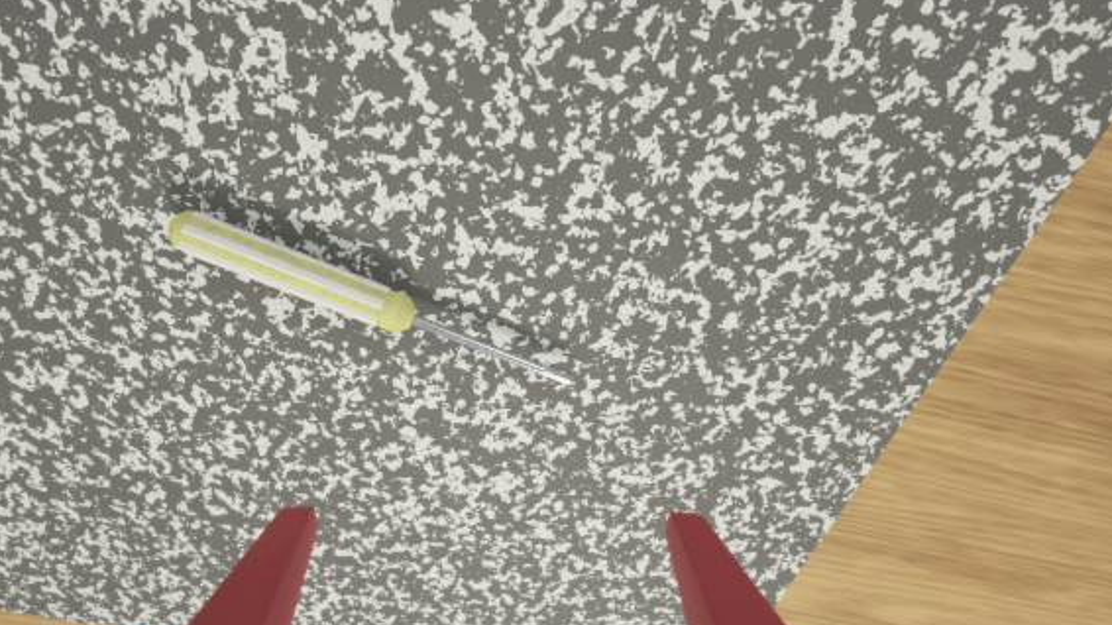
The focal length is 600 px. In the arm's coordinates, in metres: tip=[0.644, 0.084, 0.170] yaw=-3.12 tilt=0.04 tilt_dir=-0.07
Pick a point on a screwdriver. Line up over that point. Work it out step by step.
Screwdriver: at (319, 282)
Going straight down, the gripper lands at: (506, 316)
Offset right in the picture ≈ -0.055 m
Offset up in the picture ≈ 0.015 m
Picture right, in the arm's axes = (cos(yaw), sin(yaw)) = (cos(-3.12), sin(-3.12)) = (-1.000, -0.022)
Picture up, in the arm's axes = (-sin(yaw), cos(yaw)) = (0.022, -1.000)
Move = offset right · picture right + offset up · picture up = -0.055 · (-1.000, -0.022) + 0.015 · (0.022, -1.000) = (0.055, -0.014) m
Goal = tip + move = (0.644, 0.084) + (0.055, -0.014) = (0.699, 0.070) m
Length of the move = √(0.055² + (-0.014)²) = 0.057 m
Already lined up (within 0.02 m)? 0.057 ≥ 0.02, so no
